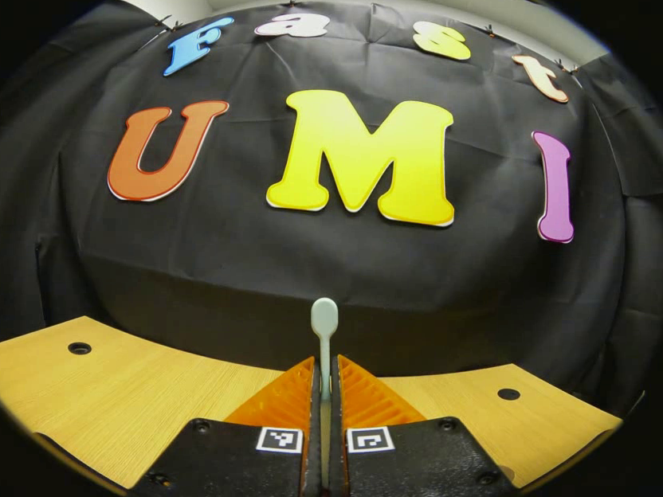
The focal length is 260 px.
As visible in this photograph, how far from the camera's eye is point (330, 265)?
1.262 ft

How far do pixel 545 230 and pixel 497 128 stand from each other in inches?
11.10

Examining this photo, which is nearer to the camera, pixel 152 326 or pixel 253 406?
pixel 253 406

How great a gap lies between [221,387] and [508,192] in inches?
25.34

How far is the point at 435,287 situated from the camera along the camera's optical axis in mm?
392

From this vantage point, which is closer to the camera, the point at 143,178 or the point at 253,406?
the point at 253,406

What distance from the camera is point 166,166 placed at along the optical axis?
1.309 feet

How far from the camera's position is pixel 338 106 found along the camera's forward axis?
16.57 inches

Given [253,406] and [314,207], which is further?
[314,207]

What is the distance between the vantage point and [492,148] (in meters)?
0.425

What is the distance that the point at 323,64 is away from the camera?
436 mm

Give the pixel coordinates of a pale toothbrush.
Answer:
(324, 320)

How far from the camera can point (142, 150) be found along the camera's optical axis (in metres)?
0.398

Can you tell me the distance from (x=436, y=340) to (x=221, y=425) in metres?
0.419

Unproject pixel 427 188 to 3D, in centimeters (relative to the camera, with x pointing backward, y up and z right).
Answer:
(-40.6, 11.8, 16.5)

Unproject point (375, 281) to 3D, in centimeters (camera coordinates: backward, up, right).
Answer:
(-38.6, -5.8, 6.8)

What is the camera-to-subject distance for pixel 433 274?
1.290ft

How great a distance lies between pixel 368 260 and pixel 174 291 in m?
0.328
